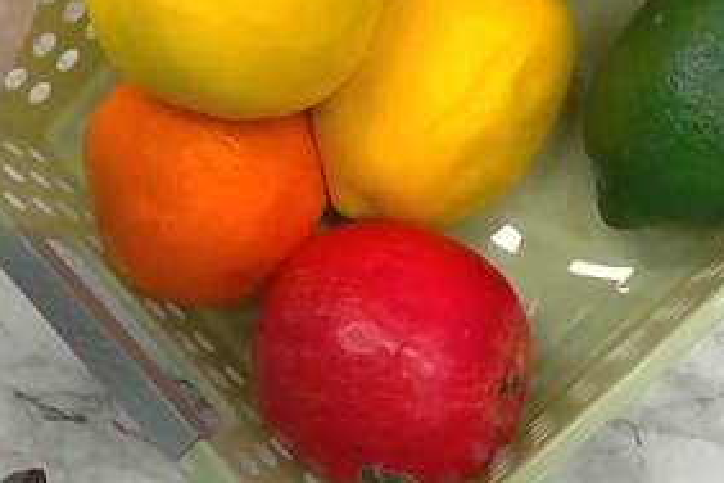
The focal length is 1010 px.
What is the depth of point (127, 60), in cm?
25.4
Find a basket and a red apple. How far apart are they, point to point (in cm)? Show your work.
Basket: pixel (617, 301), depth ≈ 31.2 cm
Red apple: pixel (388, 335), depth ≈ 25.5 cm
Offset across the image ≈ 8.0 cm
Depth offset = 31.2 − 25.5 = 5.7 cm
Distance = √(offset across the image² + depth offset²) = √(8.0² + 5.7²) = 9.8 cm
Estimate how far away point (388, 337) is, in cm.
25.5
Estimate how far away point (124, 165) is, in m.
0.28
